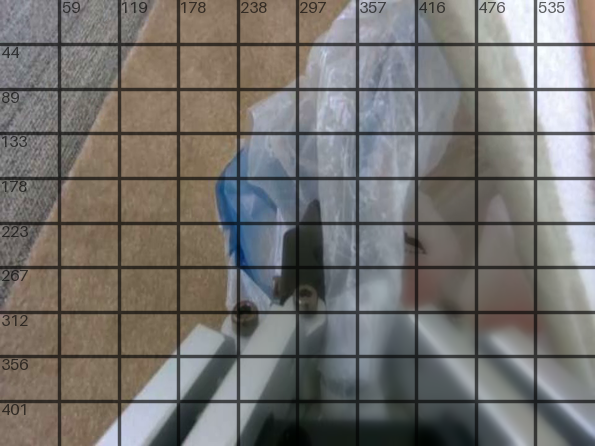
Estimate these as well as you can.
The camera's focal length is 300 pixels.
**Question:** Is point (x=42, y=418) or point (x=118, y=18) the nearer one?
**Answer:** point (x=42, y=418)

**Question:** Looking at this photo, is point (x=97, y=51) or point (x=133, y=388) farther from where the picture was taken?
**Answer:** point (x=97, y=51)

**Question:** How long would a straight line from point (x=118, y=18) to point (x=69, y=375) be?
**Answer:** ~48.0 cm

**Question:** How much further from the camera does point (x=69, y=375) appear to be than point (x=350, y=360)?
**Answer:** ~25.4 cm

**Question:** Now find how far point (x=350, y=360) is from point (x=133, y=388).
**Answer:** ~36.1 cm

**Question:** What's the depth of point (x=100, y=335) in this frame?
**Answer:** ~37.0 cm

